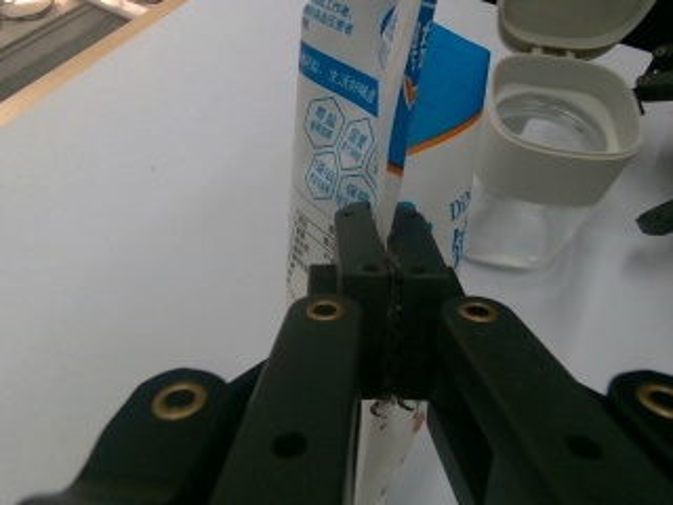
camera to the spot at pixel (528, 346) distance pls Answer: 0.069 meters
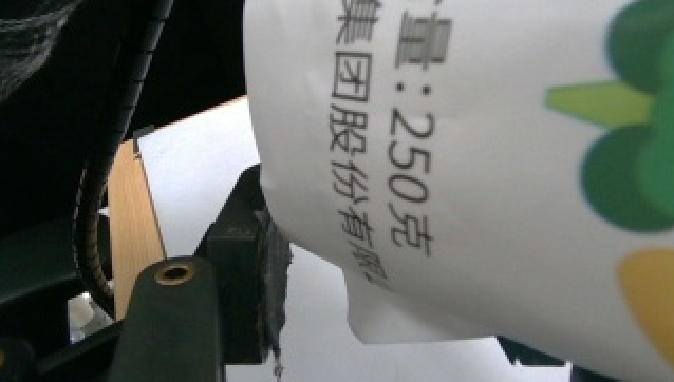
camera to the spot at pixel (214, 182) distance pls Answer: 0.315 meters
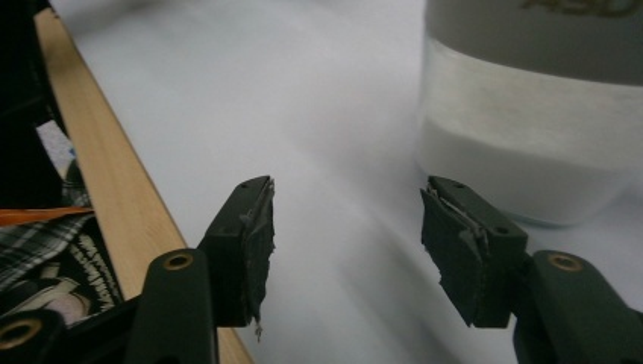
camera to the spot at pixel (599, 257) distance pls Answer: 0.116 meters
